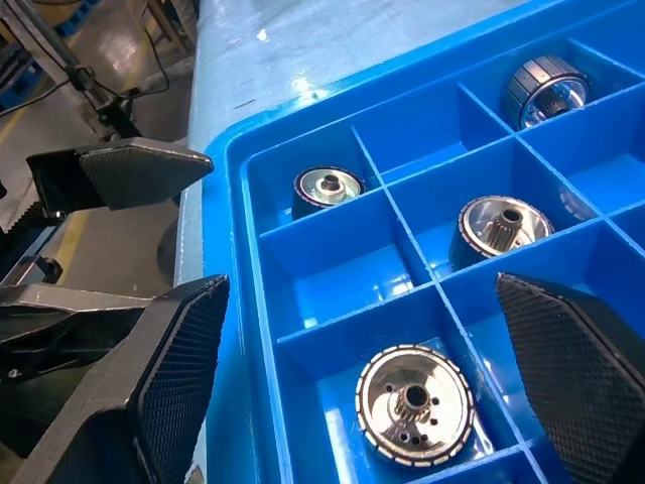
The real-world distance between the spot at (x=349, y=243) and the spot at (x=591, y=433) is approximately 114 mm.
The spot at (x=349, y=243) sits 173 mm from the camera.
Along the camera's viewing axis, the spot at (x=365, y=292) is 172 mm out.
